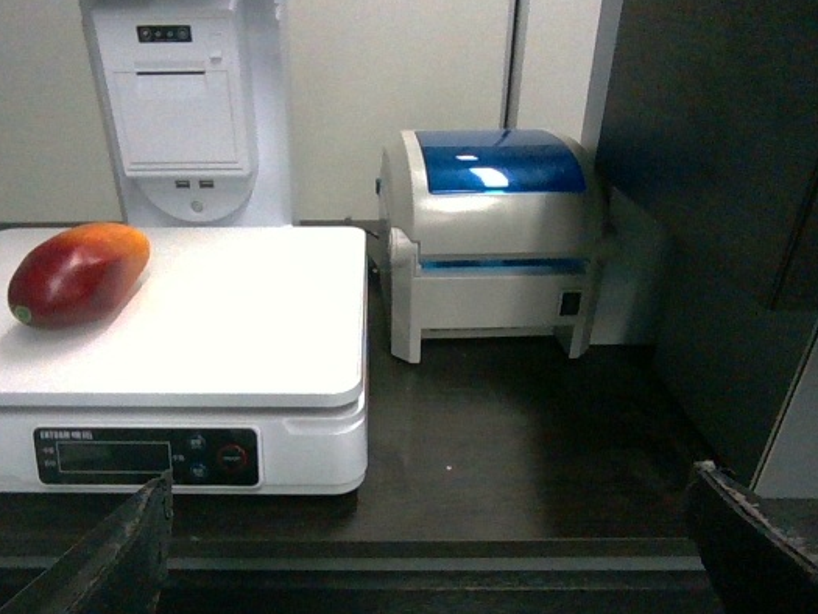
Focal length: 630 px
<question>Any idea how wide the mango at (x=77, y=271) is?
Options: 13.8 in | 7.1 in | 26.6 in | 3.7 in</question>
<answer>3.7 in</answer>
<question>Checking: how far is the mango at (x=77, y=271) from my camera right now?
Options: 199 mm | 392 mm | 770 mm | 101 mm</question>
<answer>392 mm</answer>
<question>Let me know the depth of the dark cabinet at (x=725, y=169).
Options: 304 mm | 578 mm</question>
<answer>304 mm</answer>
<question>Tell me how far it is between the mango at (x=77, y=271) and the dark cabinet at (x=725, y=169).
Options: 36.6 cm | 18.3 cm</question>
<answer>36.6 cm</answer>
